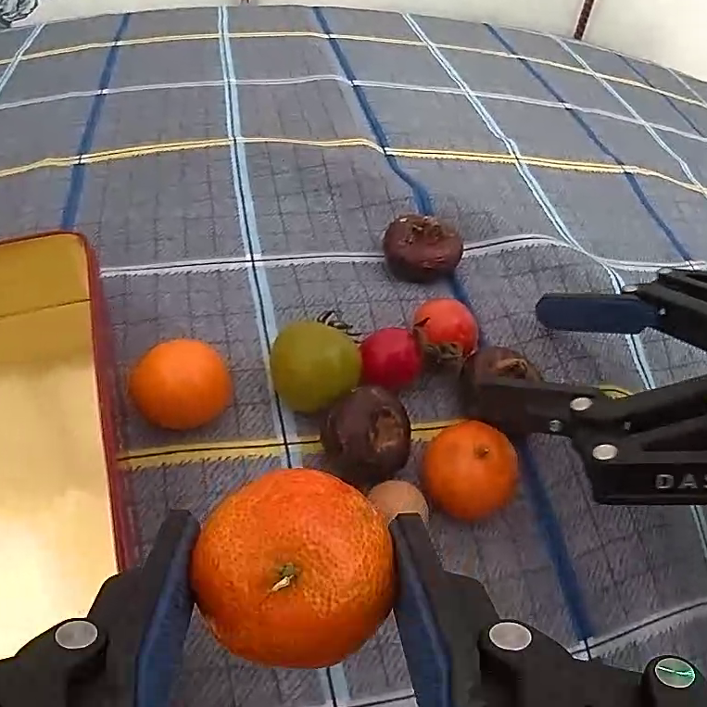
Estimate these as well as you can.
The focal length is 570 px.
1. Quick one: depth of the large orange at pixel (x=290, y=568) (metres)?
Its depth is about 0.096 metres.
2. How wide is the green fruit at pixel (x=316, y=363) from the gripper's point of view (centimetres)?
Roughly 3.6 centimetres.
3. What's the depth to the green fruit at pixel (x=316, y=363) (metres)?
Depth: 0.226 metres.
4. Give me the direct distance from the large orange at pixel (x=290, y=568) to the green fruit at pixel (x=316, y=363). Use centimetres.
I get 13.6 centimetres.
